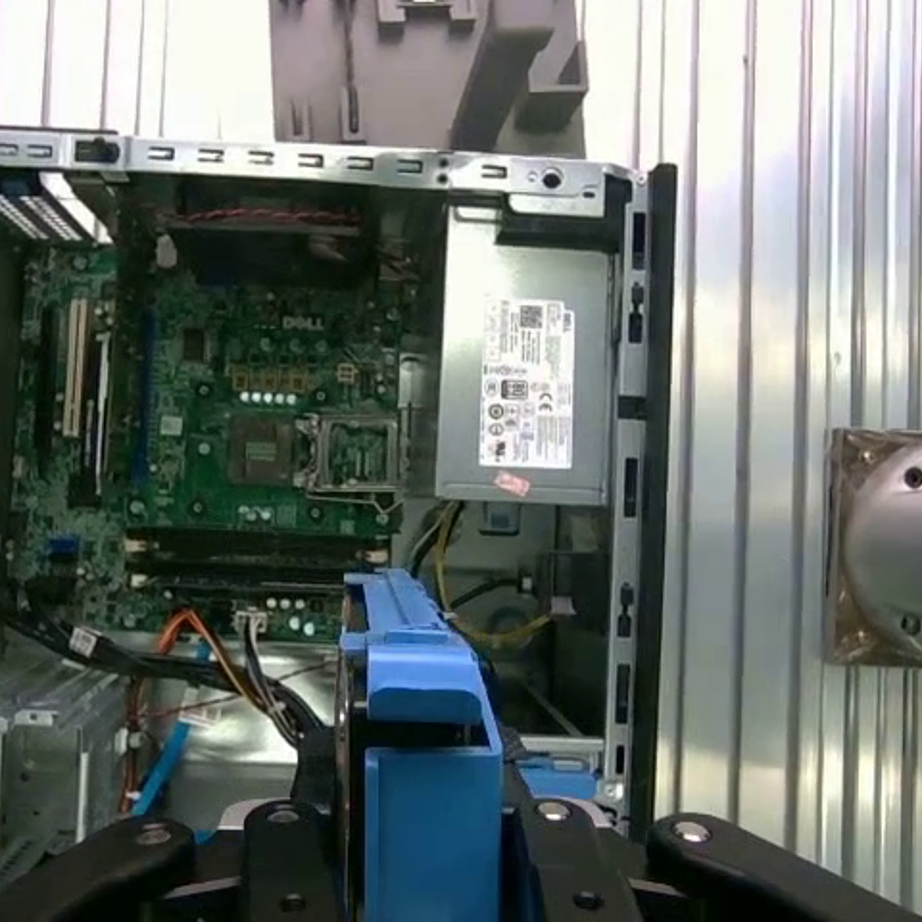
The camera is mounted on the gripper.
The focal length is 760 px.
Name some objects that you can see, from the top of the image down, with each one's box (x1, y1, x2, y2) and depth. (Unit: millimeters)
1. gray plastic part: [269, 0, 588, 158]; 419 mm
2. green motherboard: [6, 250, 413, 640]; 486 mm
3. gray plastic part: [478, 501, 521, 536]; 499 mm
4. light blue plastic object: [340, 570, 503, 922]; 112 mm
5. light blue plastic object: [517, 757, 597, 799]; 333 mm
6. silver metal round part: [672, 820, 711, 843]; 108 mm
7. silver metal round part: [136, 824, 171, 845]; 106 mm

